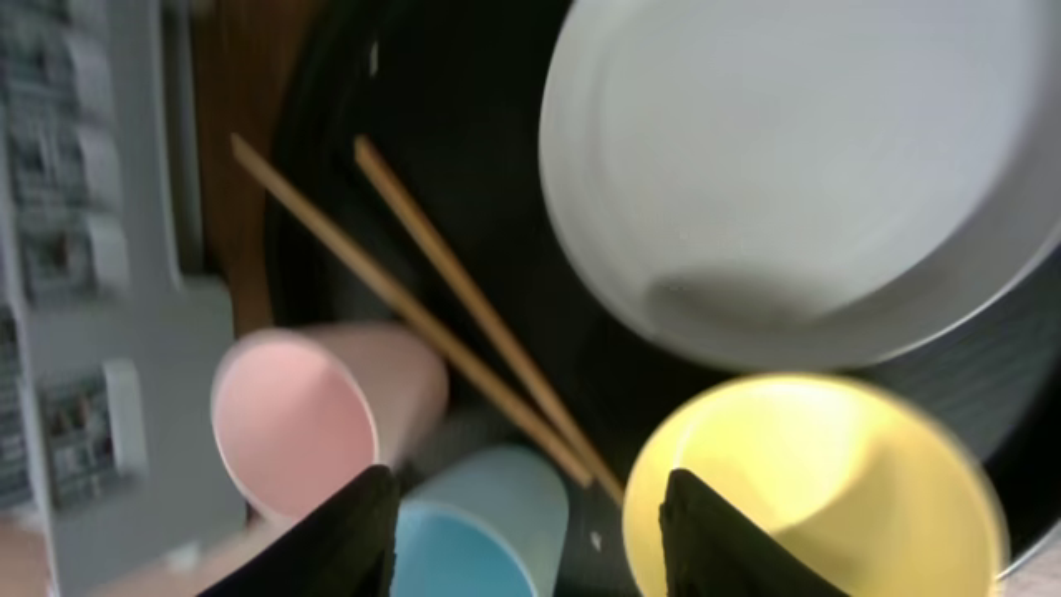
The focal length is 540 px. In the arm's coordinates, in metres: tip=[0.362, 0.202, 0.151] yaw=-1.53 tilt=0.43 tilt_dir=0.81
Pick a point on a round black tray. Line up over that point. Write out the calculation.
Round black tray: at (421, 72)
Where the gripper would land: (635, 335)
Offset right in the picture ≈ -0.104 m
Offset up in the picture ≈ 0.122 m
Picture right, in the arm's axes = (cos(yaw), sin(yaw)) = (cos(-1.53), sin(-1.53)) = (0.041, -0.999)
Picture up, in the arm's axes = (-sin(yaw), cos(yaw)) = (0.999, 0.041)
Move = offset right · picture right + offset up · picture up = -0.104 · (0.041, -0.999) + 0.122 · (0.999, 0.041) = (0.118, 0.109) m
New position = tip + move = (0.362, 0.202) + (0.118, 0.109) = (0.480, 0.311) m
Length of the move = √(0.118² + 0.109²) = 0.161 m
Already lined up (within 0.02 m)? 0.161 ≥ 0.02, so no
